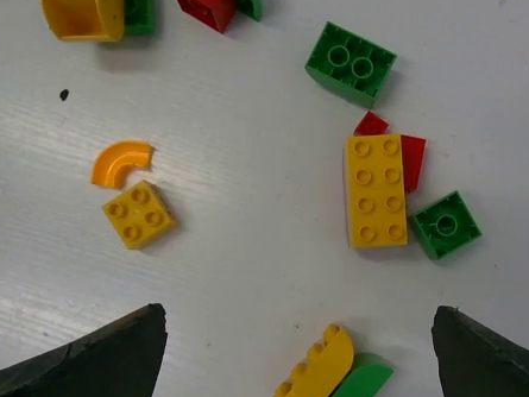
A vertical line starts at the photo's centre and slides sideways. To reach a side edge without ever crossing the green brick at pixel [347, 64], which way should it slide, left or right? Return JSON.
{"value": "left"}
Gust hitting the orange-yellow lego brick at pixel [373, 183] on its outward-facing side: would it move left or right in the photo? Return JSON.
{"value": "left"}
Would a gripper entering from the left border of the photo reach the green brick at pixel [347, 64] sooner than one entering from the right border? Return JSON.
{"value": "no"}
